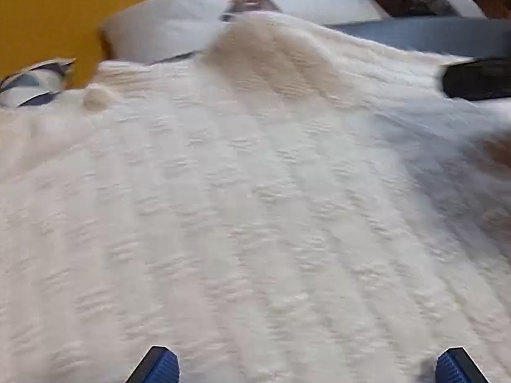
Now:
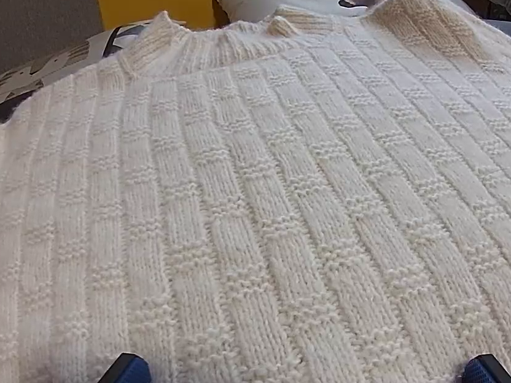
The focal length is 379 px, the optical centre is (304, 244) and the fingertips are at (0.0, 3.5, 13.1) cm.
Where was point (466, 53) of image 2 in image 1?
[314, 89]
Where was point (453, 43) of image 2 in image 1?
[298, 79]
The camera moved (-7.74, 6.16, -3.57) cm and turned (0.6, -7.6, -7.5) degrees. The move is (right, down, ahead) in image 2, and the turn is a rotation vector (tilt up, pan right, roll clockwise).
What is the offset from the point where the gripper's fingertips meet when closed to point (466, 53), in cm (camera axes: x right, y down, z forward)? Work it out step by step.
In image 1: (314, 89)
Lens distortion: too large to triangulate
Depth ≈ 24.2 cm
Right of the camera ≈ 12.3 cm
Down from the camera ≈ -14.6 cm
From the fingertips = (right, down, depth) − fingertips = (12.3, -14.6, 24.2) − (0.0, 3.5, 13.1) = (12.3, -18.1, 11.1) cm
Between the fingers? no
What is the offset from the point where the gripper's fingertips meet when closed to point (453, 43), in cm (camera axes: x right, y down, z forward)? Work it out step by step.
In image 1: (298, 79)
Lens distortion: too large to triangulate
Depth ≈ 24.5 cm
Right of the camera ≈ 11.5 cm
Down from the camera ≈ -15.5 cm
From the fingertips = (right, down, depth) − fingertips = (11.5, -15.5, 24.5) − (0.0, 3.5, 13.1) = (11.5, -19.0, 11.4) cm
Between the fingers? no
